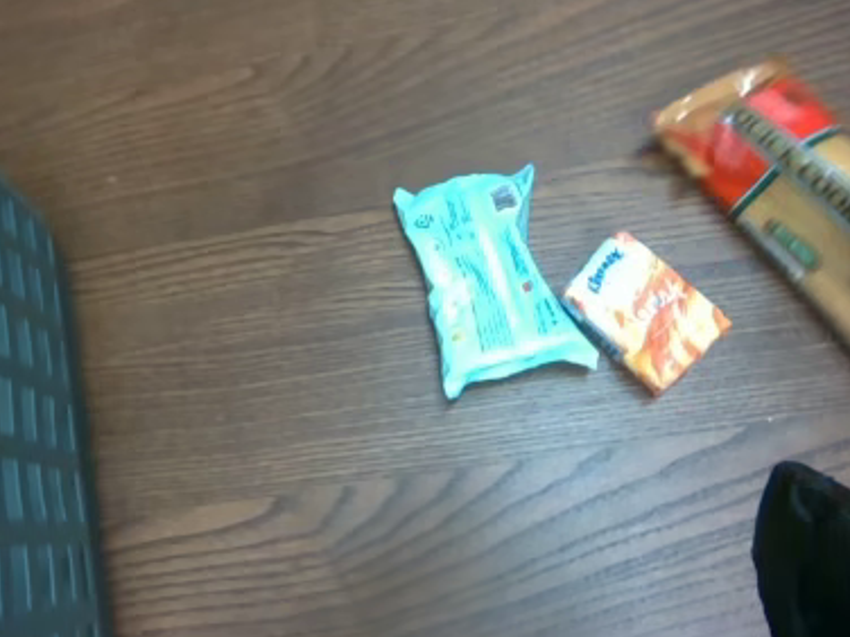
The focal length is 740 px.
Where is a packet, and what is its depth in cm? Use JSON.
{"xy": [505, 328], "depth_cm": 39.2}
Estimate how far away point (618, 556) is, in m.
0.371
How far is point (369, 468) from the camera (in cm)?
40.5
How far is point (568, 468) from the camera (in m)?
0.389
